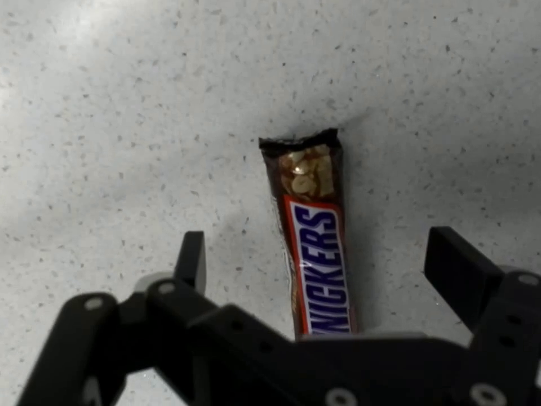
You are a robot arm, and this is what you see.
How far away from the viewer does the spot at pixel column 456, row 26 sit?
17.8 centimetres
Give the pixel coordinates of the tabletop.
column 42, row 141
Need depth of the spot at pixel column 354, row 265 from the camera.
20.9 centimetres
